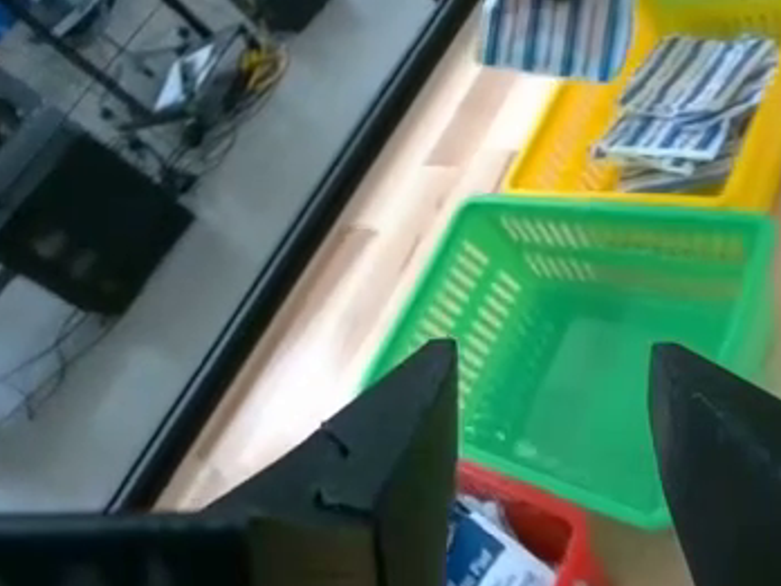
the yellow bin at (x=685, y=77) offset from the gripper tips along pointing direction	27.1 centimetres.
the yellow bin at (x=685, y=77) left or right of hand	Right.
